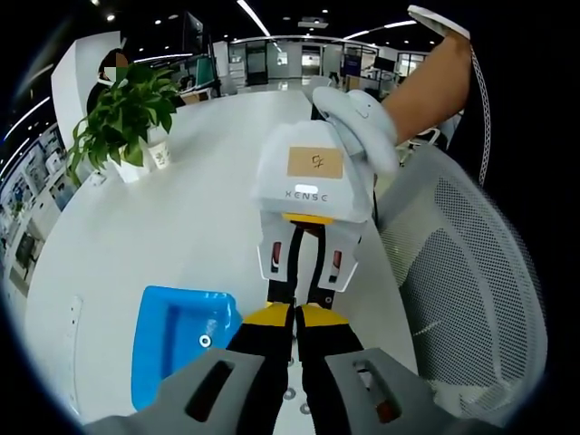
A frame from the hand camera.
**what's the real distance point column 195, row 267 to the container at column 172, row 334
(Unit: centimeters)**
10.8 centimeters

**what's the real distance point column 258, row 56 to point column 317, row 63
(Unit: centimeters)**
170.5 centimeters

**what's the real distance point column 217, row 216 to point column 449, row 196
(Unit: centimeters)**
38.2 centimeters

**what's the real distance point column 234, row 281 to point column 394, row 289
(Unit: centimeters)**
22.1 centimeters

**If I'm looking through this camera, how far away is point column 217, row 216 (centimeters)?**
32.5 centimeters

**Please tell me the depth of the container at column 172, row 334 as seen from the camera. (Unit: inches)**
6.9 inches

